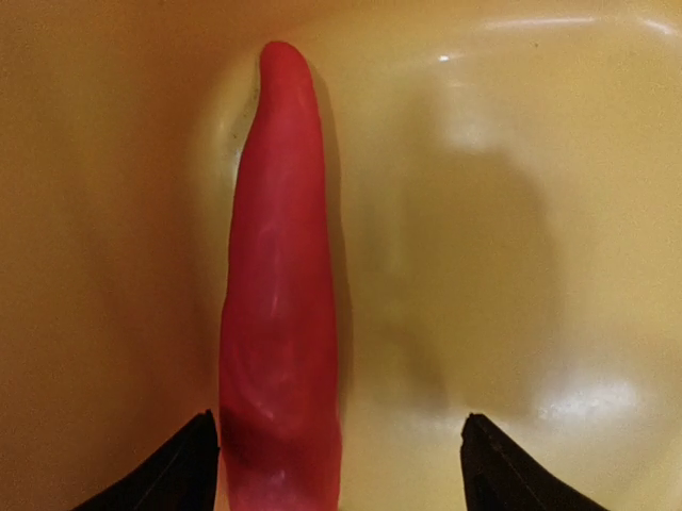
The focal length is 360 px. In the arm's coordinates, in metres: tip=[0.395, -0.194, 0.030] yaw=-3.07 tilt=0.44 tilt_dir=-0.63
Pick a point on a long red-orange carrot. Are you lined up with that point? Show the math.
Long red-orange carrot: at (280, 431)
Spot straight below the gripper: (346, 422)
Gap right in the image ~ -0.015 m
Gap up in the image ~ 0.003 m
Image right, in the arm's axes = (cos(yaw), sin(yaw)) = (cos(-3.07), sin(-3.07)) = (-0.997, -0.072)
Image up, in the arm's axes = (-sin(yaw), cos(yaw)) = (0.072, -0.997)
Move = gap right * image right + gap up * image up = -0.015 * (-0.997, -0.072) + 0.003 * (0.072, -0.997) = (0.015, -0.002) m
New position = tip + move = (0.395, -0.194) + (0.015, -0.002) = (0.410, -0.196) m
Distance to move = sqrt(0.015**2 + (-0.002)**2) = 0.015 m
Lined up (within 0.02 m)? 0.015 < 0.02, so yes
